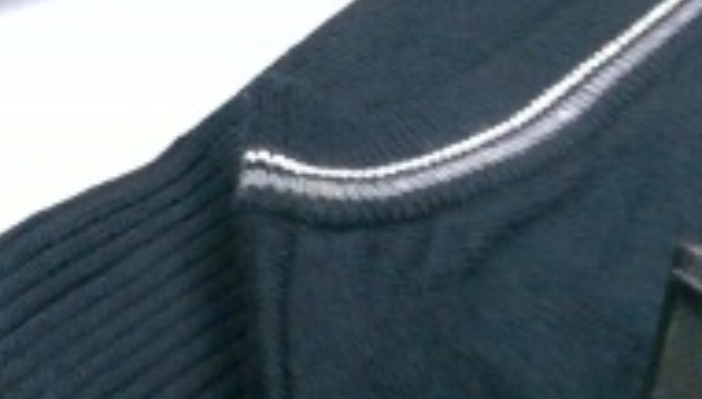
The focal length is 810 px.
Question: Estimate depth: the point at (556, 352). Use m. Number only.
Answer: 0.129

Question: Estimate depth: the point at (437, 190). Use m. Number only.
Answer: 0.141

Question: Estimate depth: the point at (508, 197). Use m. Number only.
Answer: 0.145

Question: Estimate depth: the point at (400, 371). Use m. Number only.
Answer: 0.119

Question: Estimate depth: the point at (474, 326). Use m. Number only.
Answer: 0.128

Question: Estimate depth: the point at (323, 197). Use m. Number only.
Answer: 0.132

